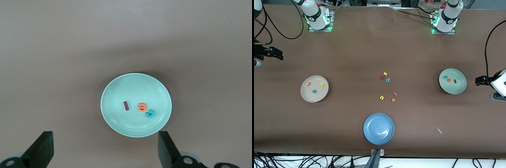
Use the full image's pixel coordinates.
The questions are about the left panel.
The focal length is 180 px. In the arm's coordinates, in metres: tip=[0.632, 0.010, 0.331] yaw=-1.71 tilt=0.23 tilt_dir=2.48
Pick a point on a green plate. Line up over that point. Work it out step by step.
Green plate: at (121, 88)
Where the gripper would land: (127, 55)
Error right in the picture ≈ -0.020 m
Error up in the picture ≈ -0.095 m
Picture right, in the arm's axes = (cos(yaw), sin(yaw)) = (cos(-1.71), sin(-1.71)) = (-0.139, -0.990)
Picture up, in the arm's axes = (-sin(yaw), cos(yaw)) = (0.990, -0.139)
Move = error right × picture right + error up × picture up = -0.020 × (-0.139, -0.990) + (-0.095) × (0.990, -0.139) = (-0.091, 0.033) m
Goal = tip + move = (0.632, 0.010) + (-0.091, 0.033) = (0.541, 0.043) m
Distance to move = √((-0.091)² + 0.033²) = 0.097 m
Lined up already (within 0.02 m)? 0.097 ≥ 0.02, so no
